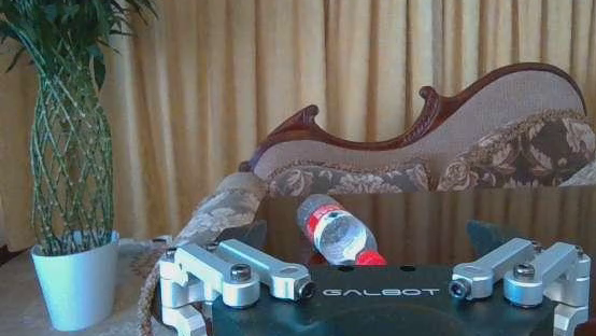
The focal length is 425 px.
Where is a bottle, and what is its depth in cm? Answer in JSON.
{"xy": [339, 236], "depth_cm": 53.7}
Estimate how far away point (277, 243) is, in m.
0.620
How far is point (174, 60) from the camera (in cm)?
241.4
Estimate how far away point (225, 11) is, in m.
2.409
